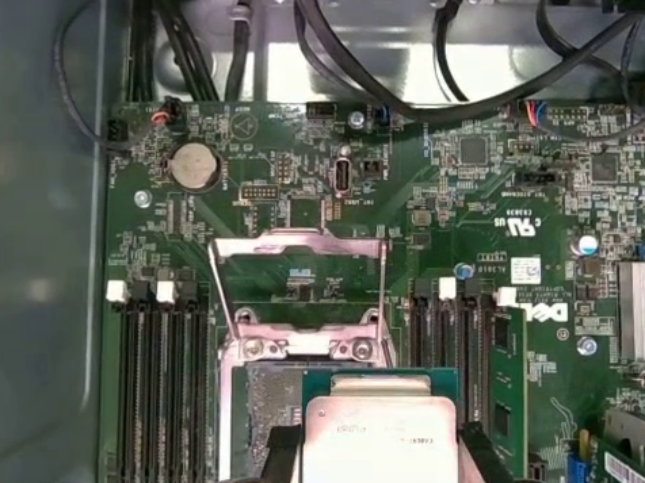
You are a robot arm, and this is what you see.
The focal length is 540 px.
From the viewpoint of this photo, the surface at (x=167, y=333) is 235 millimeters away.
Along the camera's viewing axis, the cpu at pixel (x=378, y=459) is 147 millimeters out.
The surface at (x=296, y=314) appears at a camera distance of 236 millimeters.
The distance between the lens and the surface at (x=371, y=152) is 237 millimeters.
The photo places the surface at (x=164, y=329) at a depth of 236 millimeters.
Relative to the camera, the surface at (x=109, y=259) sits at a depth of 241 millimeters.
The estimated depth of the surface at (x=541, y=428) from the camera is 228 millimeters.
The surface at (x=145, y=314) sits 233 millimeters from the camera.
